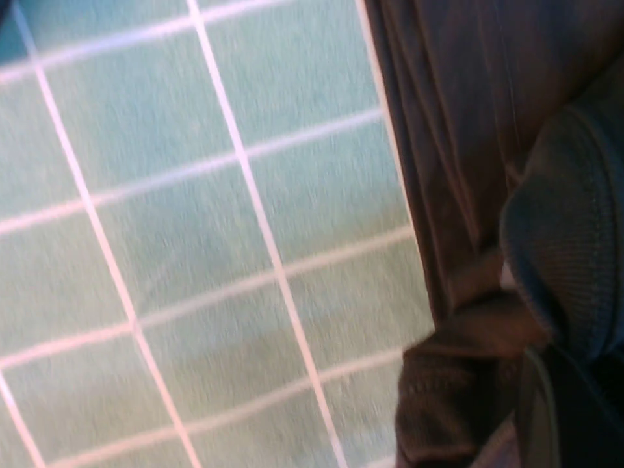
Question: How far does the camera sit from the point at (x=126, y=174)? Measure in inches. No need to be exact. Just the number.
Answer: 7

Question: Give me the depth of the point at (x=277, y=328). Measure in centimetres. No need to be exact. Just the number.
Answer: 20

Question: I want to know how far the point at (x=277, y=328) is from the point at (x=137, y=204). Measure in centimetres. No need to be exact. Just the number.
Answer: 6

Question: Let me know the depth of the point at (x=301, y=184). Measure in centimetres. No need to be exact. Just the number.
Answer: 19

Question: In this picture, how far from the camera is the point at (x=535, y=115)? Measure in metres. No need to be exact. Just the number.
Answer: 0.18

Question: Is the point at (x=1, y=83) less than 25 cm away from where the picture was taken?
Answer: yes

